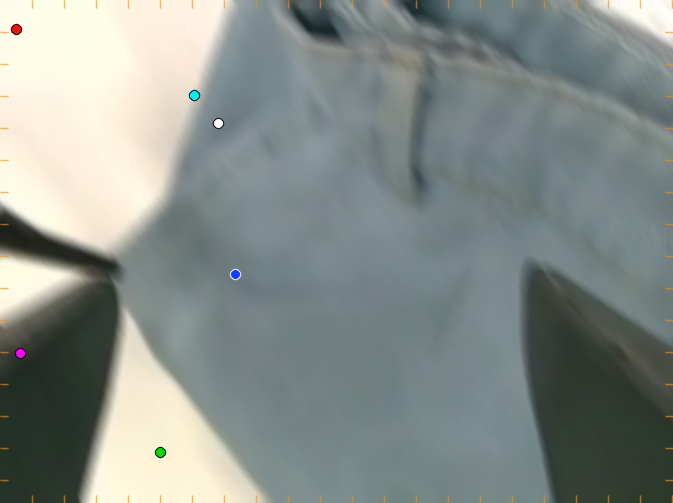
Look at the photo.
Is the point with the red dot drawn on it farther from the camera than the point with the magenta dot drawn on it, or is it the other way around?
the point with the red dot drawn on it
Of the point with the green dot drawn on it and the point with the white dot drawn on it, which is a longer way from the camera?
the point with the green dot drawn on it
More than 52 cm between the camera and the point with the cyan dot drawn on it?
no
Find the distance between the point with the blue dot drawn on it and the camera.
33.1 cm
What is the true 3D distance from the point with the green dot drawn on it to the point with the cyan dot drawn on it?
16.8 cm
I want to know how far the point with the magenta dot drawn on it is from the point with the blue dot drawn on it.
22.6 cm
